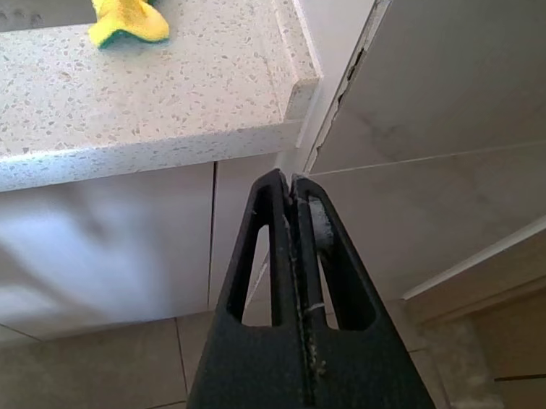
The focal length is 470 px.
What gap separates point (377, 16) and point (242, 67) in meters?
0.13

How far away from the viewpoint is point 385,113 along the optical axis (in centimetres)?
28.9

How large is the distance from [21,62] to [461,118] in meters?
0.30

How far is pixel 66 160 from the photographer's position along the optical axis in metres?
0.28

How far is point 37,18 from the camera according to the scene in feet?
1.82

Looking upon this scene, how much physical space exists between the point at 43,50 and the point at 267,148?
0.17 metres

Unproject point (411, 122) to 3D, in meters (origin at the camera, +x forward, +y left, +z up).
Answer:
(0.307, -0.089, 0.053)

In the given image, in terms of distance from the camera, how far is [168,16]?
1.065 feet

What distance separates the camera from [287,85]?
287 mm

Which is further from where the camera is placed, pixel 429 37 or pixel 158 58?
pixel 158 58

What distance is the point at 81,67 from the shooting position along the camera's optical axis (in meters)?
0.30

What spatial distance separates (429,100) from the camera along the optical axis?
0.940 ft

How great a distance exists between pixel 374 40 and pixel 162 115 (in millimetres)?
143

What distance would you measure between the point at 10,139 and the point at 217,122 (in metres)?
0.13

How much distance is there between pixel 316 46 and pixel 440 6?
0.08 metres

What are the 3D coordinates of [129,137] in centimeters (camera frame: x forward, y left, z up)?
(28.8, 9.1, 4.2)

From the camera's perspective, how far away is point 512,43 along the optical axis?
0.822 ft

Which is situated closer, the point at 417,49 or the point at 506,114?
the point at 417,49

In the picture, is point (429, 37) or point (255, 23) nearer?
point (429, 37)

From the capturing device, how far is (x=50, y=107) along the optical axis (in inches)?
11.29

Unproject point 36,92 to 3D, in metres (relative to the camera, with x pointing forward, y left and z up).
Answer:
(0.289, 0.153, 0.073)
